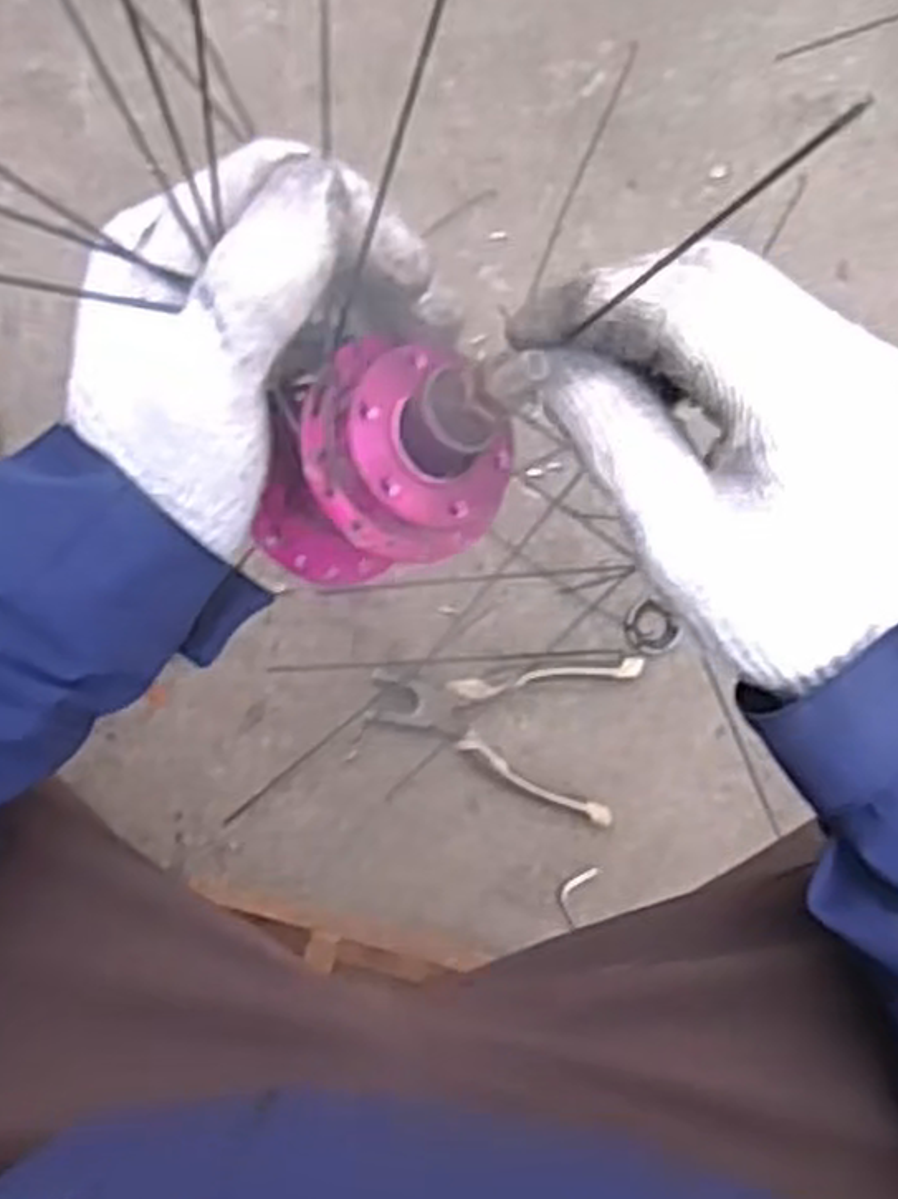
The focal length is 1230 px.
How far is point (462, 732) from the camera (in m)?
0.851
